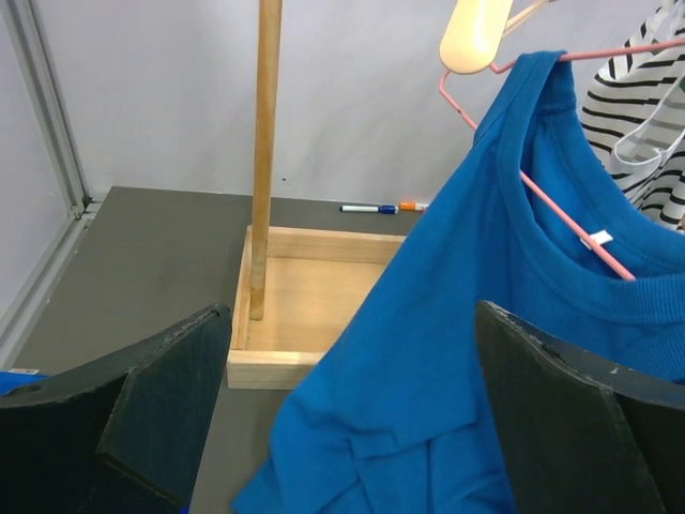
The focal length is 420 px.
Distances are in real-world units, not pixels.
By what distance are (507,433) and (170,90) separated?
0.67 m

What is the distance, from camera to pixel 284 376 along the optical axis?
46.1 centimetres

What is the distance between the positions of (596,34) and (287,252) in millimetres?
585

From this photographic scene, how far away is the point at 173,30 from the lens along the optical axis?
1.883 feet

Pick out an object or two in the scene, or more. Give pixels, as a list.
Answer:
- hanger (588, 238)

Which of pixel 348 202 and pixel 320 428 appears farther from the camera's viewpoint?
pixel 348 202

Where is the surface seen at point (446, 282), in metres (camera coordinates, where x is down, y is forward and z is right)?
(0.020, 0.341, 0.081)

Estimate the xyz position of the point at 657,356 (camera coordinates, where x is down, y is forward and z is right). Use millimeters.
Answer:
(52, 219, 165)

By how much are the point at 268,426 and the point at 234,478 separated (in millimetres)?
59

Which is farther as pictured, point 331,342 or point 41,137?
point 41,137

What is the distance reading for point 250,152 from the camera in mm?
706

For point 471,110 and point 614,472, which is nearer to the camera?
point 614,472

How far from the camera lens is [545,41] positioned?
2.098 feet

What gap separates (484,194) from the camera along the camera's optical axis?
32.1cm

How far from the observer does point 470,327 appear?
1.111 feet

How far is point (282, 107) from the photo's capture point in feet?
2.18

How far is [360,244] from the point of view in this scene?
2.087 feet

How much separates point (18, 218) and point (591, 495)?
0.70 meters
